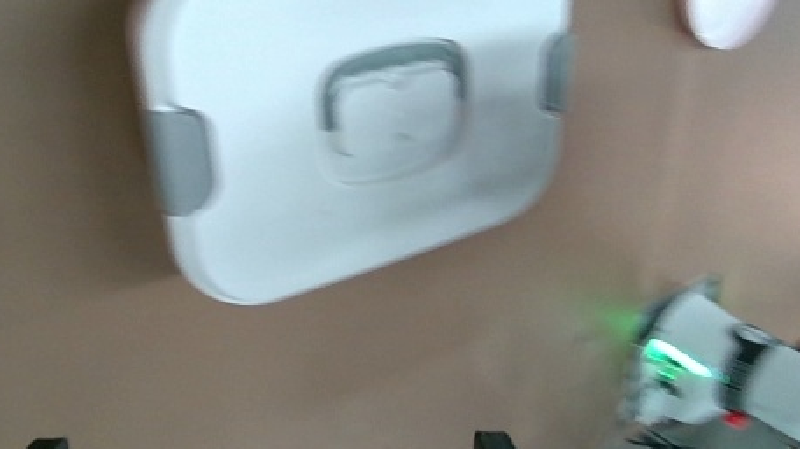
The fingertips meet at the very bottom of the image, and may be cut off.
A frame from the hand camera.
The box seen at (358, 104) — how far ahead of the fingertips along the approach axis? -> 29.1 cm.
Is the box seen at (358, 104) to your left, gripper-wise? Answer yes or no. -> No
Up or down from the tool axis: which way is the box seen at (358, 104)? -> Up.
